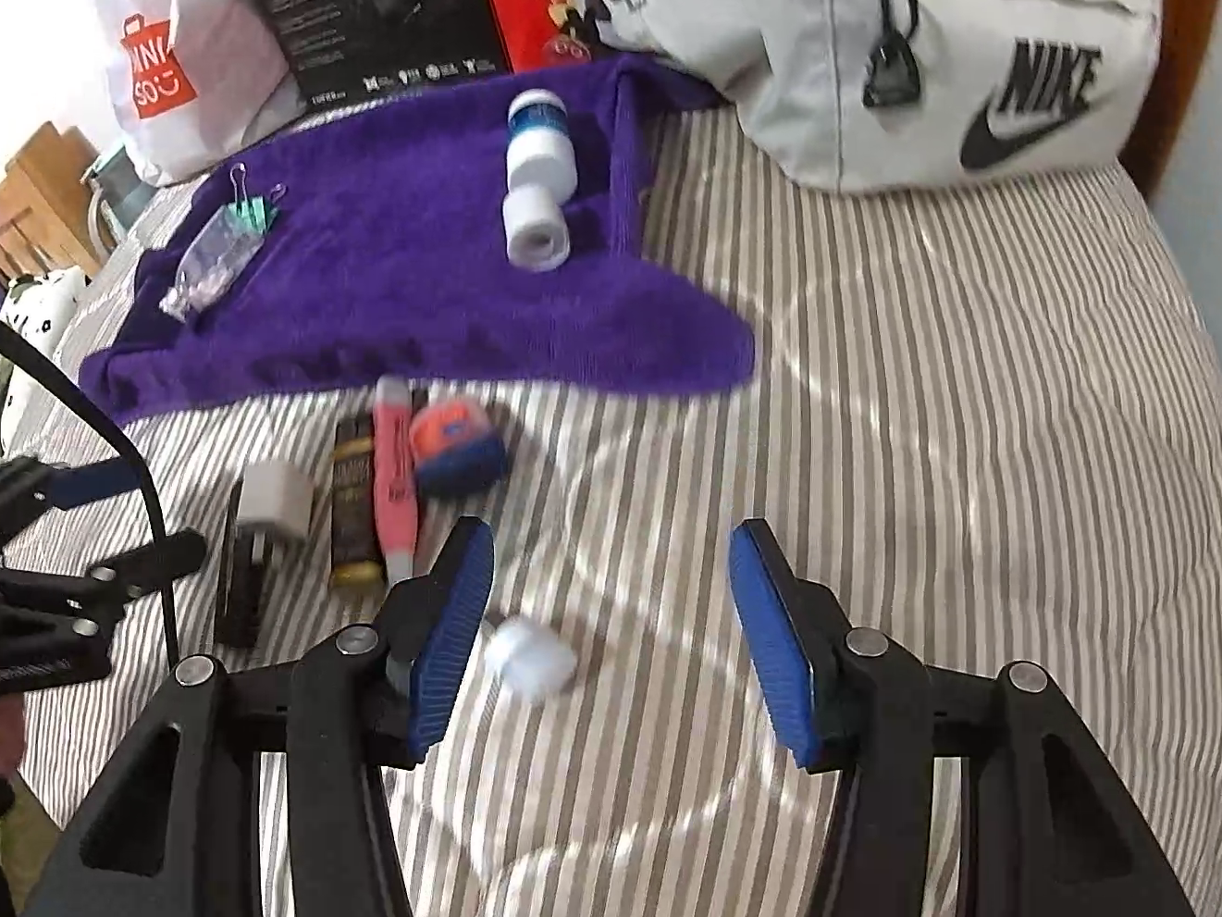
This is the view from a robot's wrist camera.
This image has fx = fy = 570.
compared to the grey bag at 879,6, the binder clip at 254,210 is more to the left in this shot.
Which way the grey bag at 879,6 moves to reach the capped bottle at 541,150, left or right in the image: left.
toward the binder clip at 254,210, the camera-relative depth direction for the grey bag at 879,6: farther
For the roll at 536,229 to get to the grey bag at 879,6, it must be dragged across the image to the right.
For the grey bag at 879,6 versus the roll at 536,229 in the camera frame, the vertical direction is up.
The purple towel at 416,275, as compared with the grey bag at 879,6, is found further to the left in the image.
the on-screen vertical direction for getting the purple towel at 416,275 to the grey bag at 879,6 is up
